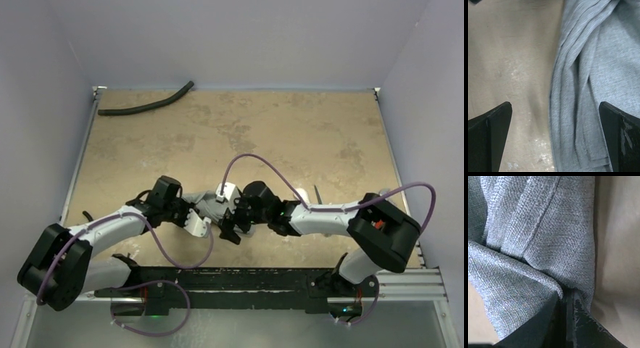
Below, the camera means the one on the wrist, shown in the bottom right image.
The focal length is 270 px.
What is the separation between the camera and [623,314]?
5.71 inches

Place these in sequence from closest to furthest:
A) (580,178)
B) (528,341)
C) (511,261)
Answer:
(528,341)
(580,178)
(511,261)

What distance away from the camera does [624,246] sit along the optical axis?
12.6cm

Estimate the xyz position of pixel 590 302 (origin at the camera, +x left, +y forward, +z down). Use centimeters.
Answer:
(-2.0, 14.7, 2.2)

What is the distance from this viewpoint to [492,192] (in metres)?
0.12

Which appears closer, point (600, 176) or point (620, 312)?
point (600, 176)

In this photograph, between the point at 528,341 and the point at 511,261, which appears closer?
the point at 528,341

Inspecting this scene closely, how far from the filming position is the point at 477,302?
22.8 cm

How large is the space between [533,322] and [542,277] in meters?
0.04

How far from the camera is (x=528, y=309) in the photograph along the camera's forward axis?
0.482 ft

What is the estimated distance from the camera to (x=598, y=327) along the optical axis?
3.75 inches

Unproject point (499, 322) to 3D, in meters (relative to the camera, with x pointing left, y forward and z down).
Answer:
(0.029, 0.155, 0.033)

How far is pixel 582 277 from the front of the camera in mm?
134

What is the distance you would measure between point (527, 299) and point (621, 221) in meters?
0.06

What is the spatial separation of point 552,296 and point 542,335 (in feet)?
0.16

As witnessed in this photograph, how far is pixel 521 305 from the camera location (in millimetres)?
147

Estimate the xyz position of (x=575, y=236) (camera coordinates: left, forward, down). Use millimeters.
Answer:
(-10, 124, -12)

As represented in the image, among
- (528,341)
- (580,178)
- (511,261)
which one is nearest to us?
(528,341)

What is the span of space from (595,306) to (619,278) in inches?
1.05

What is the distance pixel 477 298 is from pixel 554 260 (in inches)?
4.55

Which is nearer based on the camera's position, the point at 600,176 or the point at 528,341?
the point at 528,341

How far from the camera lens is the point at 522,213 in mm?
116

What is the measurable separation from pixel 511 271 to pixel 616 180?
0.07 metres
